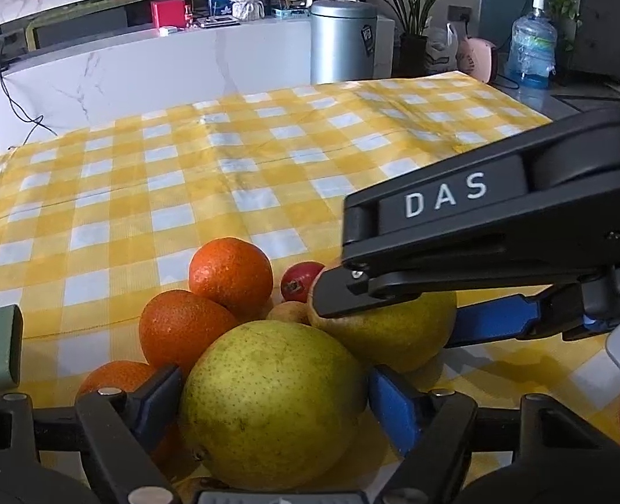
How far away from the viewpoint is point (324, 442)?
0.414ft

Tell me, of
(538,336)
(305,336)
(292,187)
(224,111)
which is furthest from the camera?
(224,111)

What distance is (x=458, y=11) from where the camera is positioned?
2.07 m

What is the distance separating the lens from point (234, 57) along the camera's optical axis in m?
1.55

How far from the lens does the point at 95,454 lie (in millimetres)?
67

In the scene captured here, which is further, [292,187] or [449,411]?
[292,187]

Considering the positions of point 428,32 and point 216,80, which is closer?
point 216,80

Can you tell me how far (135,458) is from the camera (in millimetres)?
67

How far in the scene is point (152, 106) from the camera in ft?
5.00

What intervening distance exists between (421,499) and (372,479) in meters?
0.12

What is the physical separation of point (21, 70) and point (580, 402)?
1.73 meters

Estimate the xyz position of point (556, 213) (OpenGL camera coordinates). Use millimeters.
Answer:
(49, 8, -76)

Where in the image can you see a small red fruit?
(301, 280)

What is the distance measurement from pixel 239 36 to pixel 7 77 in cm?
89.4

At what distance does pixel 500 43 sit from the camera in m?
2.24

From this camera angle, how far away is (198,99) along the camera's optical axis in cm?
158.4

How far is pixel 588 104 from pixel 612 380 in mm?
2517

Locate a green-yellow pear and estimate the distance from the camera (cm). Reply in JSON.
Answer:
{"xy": [272, 404], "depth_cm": 12.4}

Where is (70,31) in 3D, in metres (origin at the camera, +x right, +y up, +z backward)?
(-0.969, 0.928, -1.431)
